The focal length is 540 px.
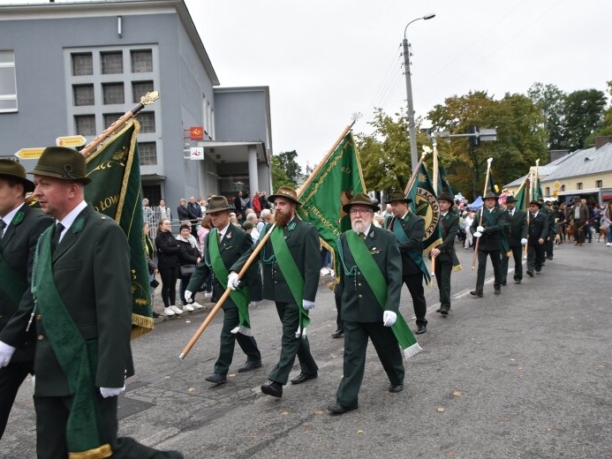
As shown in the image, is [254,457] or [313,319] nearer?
[254,457]

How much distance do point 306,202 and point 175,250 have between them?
4.55 metres

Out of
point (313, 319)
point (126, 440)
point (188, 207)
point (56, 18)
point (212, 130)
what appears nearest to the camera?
point (126, 440)

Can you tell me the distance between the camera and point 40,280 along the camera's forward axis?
117 inches

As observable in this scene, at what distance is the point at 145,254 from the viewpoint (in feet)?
15.0

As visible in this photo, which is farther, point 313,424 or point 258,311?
point 258,311

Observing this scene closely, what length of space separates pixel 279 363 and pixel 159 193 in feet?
68.8

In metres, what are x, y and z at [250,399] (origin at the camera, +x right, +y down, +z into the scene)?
(-0.55, 1.69, 5.40)

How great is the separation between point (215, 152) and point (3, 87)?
10.3 metres

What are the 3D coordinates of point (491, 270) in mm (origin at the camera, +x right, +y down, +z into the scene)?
(5451, 1207, 15970)

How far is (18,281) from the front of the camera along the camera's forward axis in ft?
11.7

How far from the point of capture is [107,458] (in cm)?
287

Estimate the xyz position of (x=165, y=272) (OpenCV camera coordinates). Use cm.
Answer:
(-277, 85, 1072)

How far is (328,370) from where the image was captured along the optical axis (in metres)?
6.29

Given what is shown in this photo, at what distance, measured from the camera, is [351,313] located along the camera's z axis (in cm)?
515

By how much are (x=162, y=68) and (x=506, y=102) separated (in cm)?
4269

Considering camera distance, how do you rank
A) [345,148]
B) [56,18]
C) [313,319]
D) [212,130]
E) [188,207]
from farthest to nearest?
[212,130]
[56,18]
[188,207]
[313,319]
[345,148]

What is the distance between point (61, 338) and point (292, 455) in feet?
6.48

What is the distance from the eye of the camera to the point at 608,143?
5395 centimetres

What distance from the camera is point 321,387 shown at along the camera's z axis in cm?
568

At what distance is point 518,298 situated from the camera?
34.6ft

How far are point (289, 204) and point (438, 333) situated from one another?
11.4 feet

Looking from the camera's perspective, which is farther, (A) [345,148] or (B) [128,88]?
(B) [128,88]
